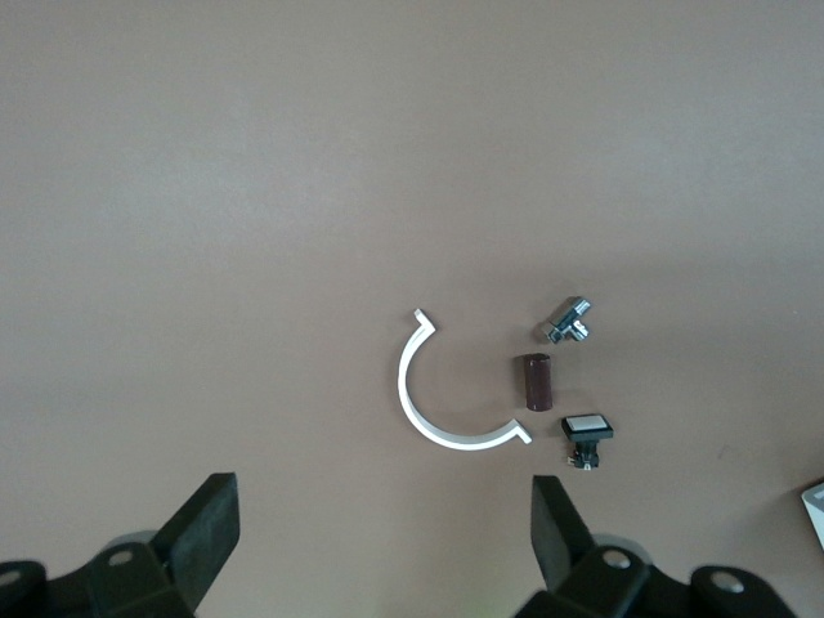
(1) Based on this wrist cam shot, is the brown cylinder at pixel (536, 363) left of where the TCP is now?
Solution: nope
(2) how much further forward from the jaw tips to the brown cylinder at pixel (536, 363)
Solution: Roughly 38.9 cm.
